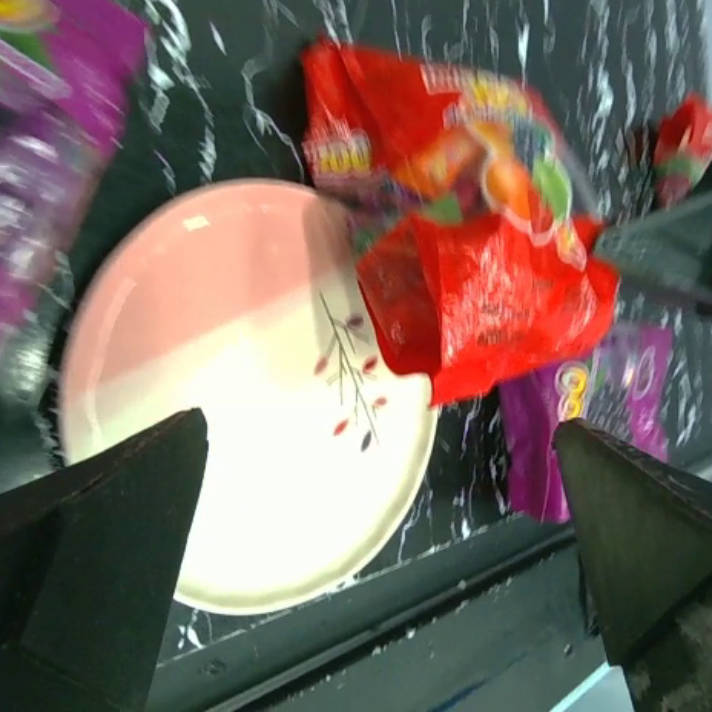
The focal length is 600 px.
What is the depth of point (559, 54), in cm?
49.2
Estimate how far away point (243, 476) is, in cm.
28.4
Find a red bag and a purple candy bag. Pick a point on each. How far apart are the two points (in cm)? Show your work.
Red bag: pixel (484, 289), depth ≈ 27.1 cm
Purple candy bag: pixel (16, 66), depth ≈ 16.6 cm
Gap in the image plane ≈ 15.6 cm
Depth gap = 27.1 − 16.6 = 10.5 cm
Distance = √(gap in the image plane² + depth gap²) = √(15.6² + 10.5²) = 18.8 cm
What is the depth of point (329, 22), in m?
0.332
